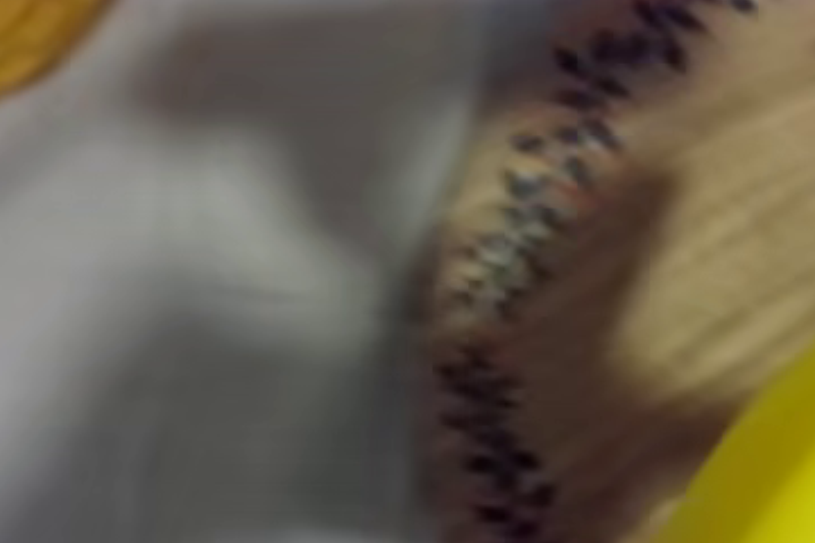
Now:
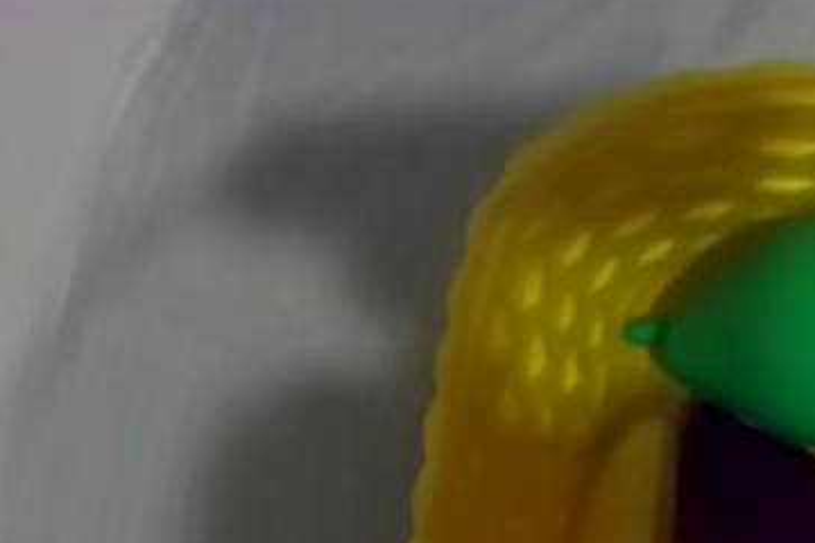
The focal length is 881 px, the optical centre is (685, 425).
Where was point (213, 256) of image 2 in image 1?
out of view
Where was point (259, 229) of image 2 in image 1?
out of view
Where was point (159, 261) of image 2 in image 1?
out of view
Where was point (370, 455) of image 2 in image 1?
out of view
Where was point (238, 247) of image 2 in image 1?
out of view
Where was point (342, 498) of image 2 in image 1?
out of view
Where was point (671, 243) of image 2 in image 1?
out of view
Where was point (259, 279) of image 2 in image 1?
out of view
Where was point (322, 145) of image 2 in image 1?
out of view
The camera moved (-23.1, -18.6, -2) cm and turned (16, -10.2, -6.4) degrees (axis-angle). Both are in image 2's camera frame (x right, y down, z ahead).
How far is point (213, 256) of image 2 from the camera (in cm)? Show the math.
In image 1: out of view, so can't triangulate
Estimated depth ≈ 31.3 cm
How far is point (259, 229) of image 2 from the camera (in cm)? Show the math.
In image 1: out of view, so can't triangulate
Estimated depth ≈ 31.2 cm
